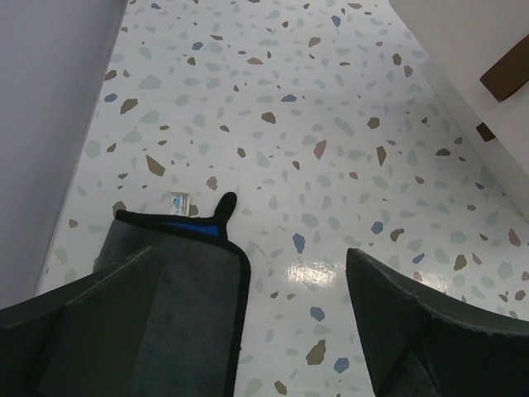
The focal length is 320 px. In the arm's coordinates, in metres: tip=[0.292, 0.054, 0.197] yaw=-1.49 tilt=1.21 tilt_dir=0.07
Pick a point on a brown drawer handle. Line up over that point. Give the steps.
Brown drawer handle: at (506, 78)
Going straight down, the gripper lands at: (254, 292)
Gap right in the image ≈ 0.154 m
Gap up in the image ≈ 0.111 m
Image right, in the arm's axes = (cos(yaw), sin(yaw)) = (cos(-1.49), sin(-1.49)) = (0.081, -0.997)
Image up, in the arm's axes = (-sin(yaw), cos(yaw)) = (0.997, 0.081)
Move = gap right · image right + gap up · image up = 0.154 · (0.081, -0.997) + 0.111 · (0.997, 0.081) = (0.123, -0.145) m
Target = tip + move = (0.292, 0.054) + (0.123, -0.145) = (0.415, -0.091) m
Length of the move = √(0.123² + (-0.145)²) = 0.190 m
Lined up already (within 0.02 m)? 0.190 ≥ 0.02, so no
